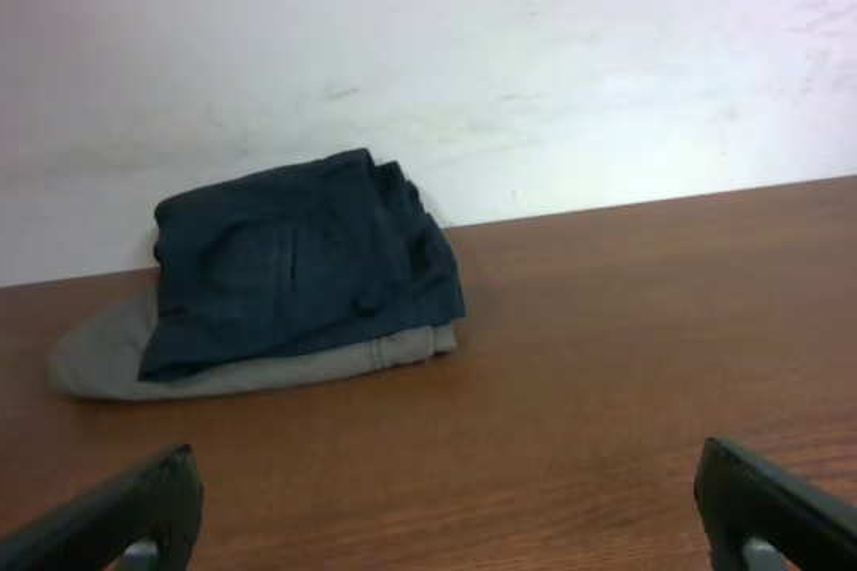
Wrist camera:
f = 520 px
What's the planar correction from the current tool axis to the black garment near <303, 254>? You'd move 12.8 centimetres left and 9.8 centimetres down.
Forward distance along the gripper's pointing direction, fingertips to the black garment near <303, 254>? Approximately 34.0 centimetres.
